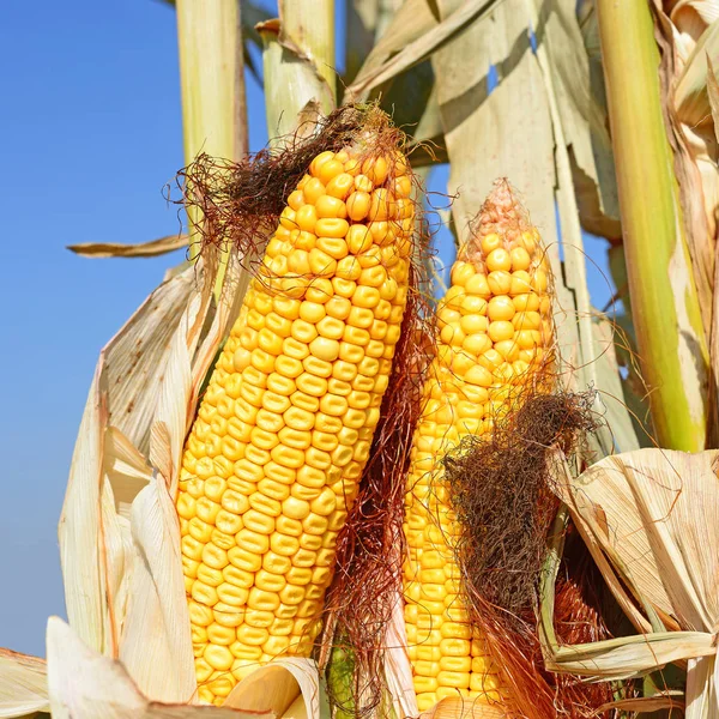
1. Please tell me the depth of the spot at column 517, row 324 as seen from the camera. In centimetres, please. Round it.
37 centimetres.
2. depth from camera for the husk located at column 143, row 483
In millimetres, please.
385 millimetres.
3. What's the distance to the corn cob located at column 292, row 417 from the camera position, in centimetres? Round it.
35 centimetres.
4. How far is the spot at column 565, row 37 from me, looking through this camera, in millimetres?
521 millimetres.
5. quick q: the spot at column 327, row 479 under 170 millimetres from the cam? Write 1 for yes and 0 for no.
0
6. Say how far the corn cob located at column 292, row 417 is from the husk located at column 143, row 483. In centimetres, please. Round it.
6 centimetres.
